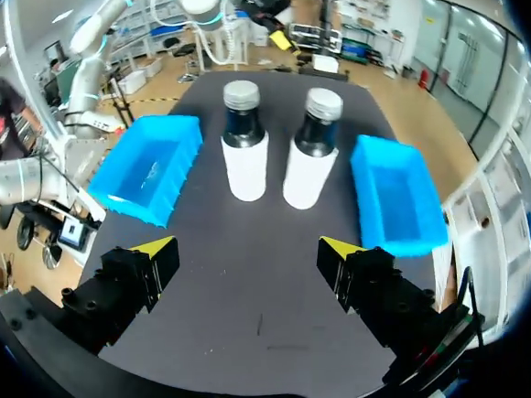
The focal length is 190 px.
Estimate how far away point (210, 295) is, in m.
0.239
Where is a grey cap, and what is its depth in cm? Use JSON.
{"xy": [240, 93], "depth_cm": 19.9}
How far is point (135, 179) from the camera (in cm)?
35.8
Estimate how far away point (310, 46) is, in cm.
282.1
